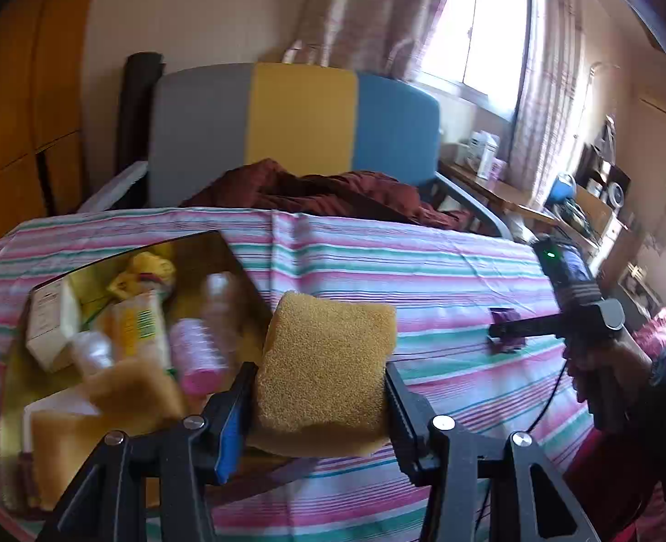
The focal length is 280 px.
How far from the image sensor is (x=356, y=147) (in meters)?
0.95

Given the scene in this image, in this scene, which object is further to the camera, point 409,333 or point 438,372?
point 409,333

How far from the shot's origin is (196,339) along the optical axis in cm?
21.3

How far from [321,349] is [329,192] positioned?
56.0 centimetres

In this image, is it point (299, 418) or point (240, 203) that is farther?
point (240, 203)

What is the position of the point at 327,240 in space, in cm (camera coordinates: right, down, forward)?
(-0.8, -4.9, 44.8)

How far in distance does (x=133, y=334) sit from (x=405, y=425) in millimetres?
229

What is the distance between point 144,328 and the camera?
0.660 ft

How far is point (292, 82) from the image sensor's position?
0.83m

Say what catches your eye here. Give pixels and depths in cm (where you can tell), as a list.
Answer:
- pink bottle (198, 354): 20.0 cm
- purple packet (504, 317)
- dark red garment (324, 193): 62.7 cm
- yellow sponge (324, 363): 10.4 cm
- clear bottle (221, 299)
- white carton (52, 326)

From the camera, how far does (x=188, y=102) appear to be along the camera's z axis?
2.520 feet

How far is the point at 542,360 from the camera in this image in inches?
11.99

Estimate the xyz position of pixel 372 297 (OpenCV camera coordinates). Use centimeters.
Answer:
(4.9, 3.3, 34.9)

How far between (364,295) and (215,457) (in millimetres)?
301

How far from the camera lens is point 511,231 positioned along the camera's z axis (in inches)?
42.82

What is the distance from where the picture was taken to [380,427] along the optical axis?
0.292 ft

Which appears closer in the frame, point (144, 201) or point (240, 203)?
point (240, 203)

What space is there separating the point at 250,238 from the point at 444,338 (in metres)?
0.31
